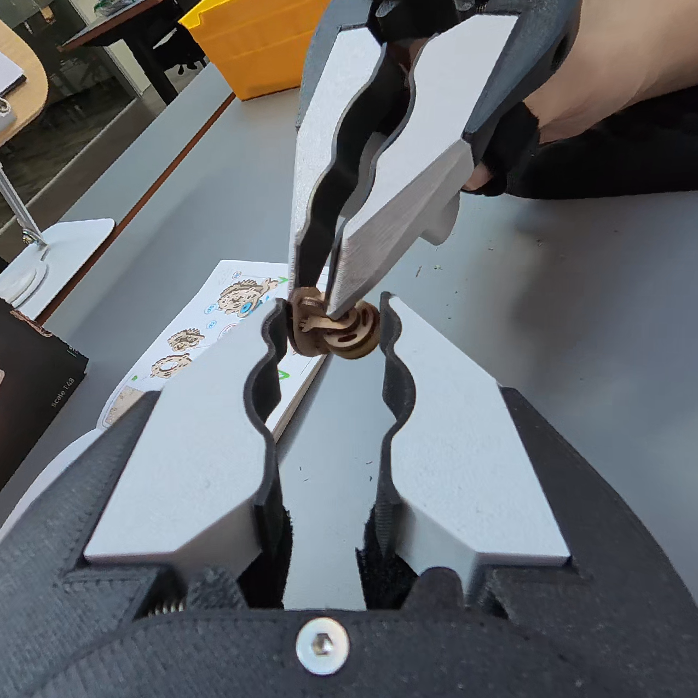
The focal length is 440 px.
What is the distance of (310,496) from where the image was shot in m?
0.20

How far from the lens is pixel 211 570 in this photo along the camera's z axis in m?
0.06

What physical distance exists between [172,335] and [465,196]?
0.723ft

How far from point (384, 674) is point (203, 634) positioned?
0.82 inches

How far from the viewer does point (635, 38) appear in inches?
7.83

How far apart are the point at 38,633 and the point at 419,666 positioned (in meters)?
0.05

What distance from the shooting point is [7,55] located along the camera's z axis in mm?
381

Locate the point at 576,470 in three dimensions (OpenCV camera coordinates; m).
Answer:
(0.039, 0.021, 0.077)

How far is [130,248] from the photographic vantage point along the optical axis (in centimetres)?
43.3

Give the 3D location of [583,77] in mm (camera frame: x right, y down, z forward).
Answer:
(100, -117, 190)

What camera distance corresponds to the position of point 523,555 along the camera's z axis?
0.07 metres

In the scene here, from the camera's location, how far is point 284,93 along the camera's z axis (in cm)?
51.3

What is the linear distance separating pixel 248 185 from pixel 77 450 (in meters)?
0.27

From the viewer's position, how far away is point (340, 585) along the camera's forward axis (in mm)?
175

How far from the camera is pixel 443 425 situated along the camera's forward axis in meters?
0.09

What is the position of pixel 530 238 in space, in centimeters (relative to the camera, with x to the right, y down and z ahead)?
(9.8, -6.0, 24.1)
